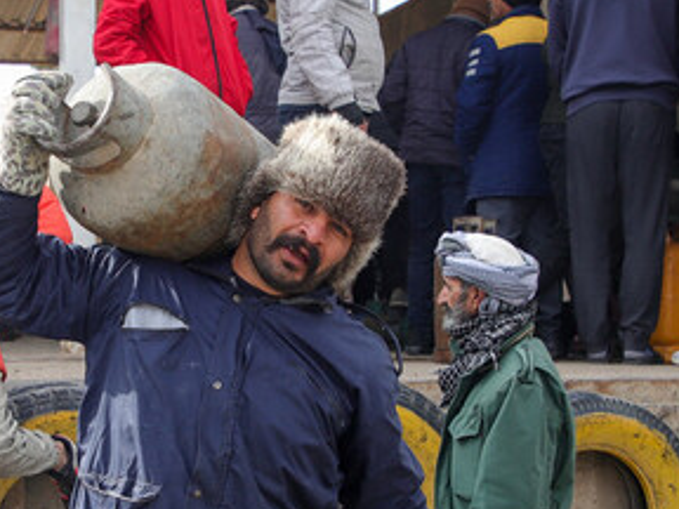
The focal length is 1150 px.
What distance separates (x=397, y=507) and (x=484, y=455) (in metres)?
0.69

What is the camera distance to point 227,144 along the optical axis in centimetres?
239

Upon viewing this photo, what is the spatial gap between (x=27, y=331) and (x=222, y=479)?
0.53 meters

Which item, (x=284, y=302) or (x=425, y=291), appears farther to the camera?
(x=425, y=291)

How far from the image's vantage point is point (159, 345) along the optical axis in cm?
229

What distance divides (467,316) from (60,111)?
1.53m

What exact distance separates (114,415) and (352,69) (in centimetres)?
321

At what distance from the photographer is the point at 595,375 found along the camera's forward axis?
17.2ft

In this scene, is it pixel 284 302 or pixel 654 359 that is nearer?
pixel 284 302

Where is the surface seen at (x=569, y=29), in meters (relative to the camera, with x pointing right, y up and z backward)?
(1.15, 1.13, -6.07)

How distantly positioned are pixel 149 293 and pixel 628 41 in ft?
13.7

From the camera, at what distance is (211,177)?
234 cm

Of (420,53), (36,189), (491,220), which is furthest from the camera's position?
(420,53)

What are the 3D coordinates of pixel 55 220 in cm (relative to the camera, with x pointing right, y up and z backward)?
(-81, 10, -324)

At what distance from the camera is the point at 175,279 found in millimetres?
2397

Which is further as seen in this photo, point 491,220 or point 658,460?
point 491,220

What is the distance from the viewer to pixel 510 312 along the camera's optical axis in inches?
130

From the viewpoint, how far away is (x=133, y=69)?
238 cm

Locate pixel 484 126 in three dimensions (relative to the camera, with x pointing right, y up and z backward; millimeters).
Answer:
(751, 671, -6234)

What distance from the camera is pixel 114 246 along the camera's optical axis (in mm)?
2480

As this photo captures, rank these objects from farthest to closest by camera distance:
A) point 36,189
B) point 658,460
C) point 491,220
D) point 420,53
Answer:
point 420,53 > point 491,220 > point 658,460 > point 36,189

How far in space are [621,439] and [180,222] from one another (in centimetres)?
299

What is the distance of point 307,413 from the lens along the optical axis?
2281 millimetres
